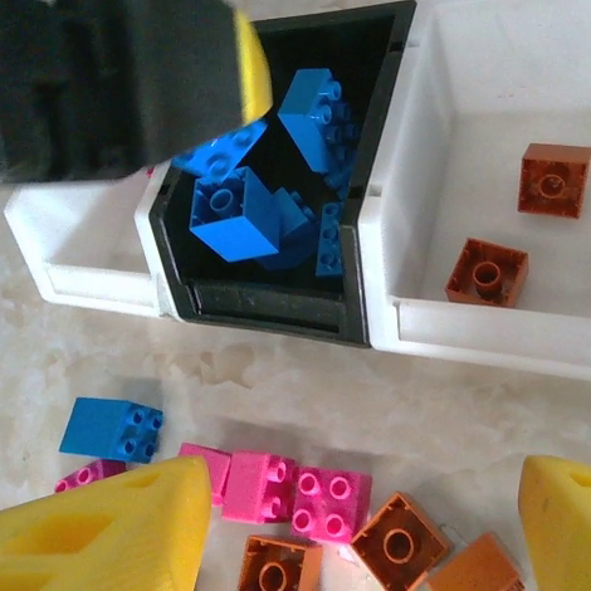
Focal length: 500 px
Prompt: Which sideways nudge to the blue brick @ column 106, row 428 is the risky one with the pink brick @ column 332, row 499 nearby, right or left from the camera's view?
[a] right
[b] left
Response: [a]

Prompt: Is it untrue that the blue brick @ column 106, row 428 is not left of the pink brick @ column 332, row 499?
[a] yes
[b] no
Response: [a]

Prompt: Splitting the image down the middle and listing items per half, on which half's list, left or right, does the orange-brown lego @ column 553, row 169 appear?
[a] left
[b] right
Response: [b]

